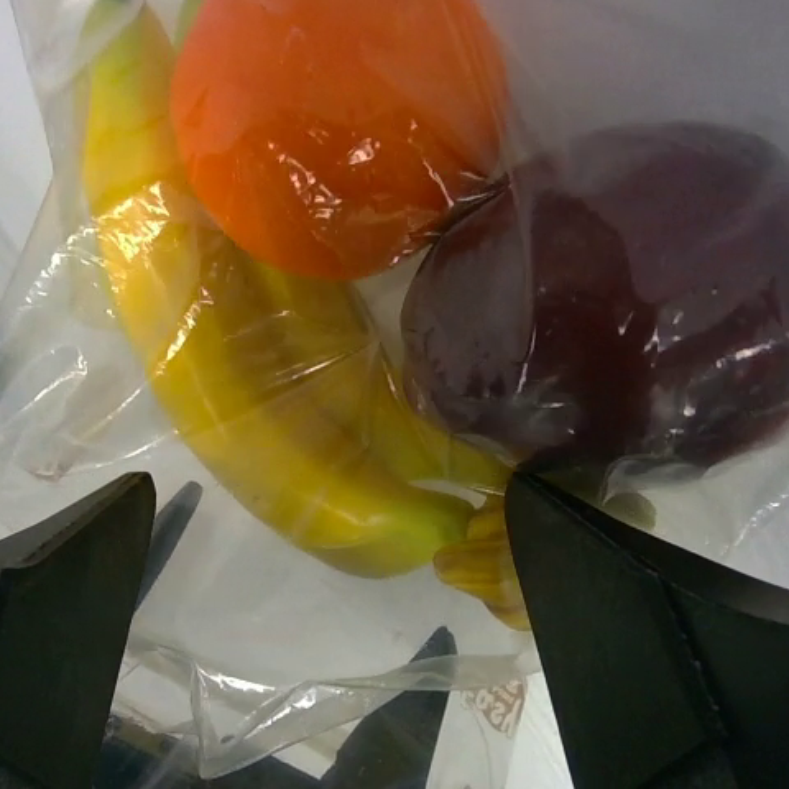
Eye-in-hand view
Prompt: The dark red apple: how far in front of the fingers, along the direction the hand points? (in inches) Digits only.
Response: 0.3

Prompt: is the dark red apple on the gripper's right side
(yes/no)
Response: Yes.

